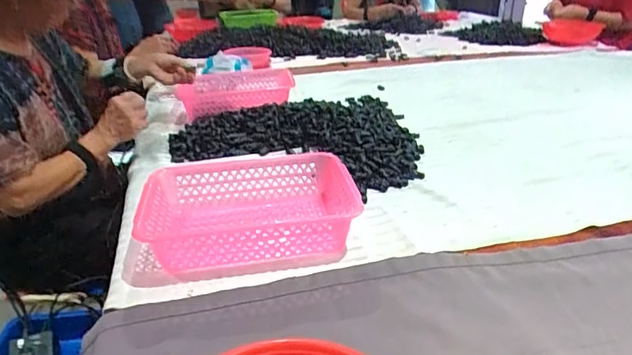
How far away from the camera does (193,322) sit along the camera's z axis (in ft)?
1.86

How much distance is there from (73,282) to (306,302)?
608 mm

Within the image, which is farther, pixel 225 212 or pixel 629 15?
pixel 629 15

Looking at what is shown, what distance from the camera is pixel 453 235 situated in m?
0.71

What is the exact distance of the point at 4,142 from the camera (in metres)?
0.80

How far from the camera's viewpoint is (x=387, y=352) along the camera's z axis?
515mm

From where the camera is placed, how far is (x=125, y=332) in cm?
55.7

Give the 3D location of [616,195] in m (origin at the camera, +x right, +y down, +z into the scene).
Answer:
(0.504, 0.030, 0.793)

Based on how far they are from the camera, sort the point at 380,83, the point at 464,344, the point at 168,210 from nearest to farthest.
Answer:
the point at 464,344, the point at 168,210, the point at 380,83

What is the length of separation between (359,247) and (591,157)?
1.799ft

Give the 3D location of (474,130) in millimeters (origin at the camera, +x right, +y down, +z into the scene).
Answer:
(375, -112, 1117)

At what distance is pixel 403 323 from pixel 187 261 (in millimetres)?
296

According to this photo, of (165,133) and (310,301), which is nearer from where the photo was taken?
(310,301)

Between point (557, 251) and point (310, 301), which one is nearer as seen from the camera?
point (310, 301)

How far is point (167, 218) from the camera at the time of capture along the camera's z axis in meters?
0.78

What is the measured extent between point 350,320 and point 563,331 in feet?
0.79

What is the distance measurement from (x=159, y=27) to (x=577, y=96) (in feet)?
5.96

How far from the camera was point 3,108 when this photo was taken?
81.8 centimetres

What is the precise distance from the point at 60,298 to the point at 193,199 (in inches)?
17.15

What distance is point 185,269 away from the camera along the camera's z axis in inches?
25.90

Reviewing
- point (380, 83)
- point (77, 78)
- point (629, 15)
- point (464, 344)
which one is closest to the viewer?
point (464, 344)

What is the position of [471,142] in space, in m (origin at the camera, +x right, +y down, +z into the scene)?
(0.342, -0.077, 1.040)

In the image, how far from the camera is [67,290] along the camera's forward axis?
0.98m
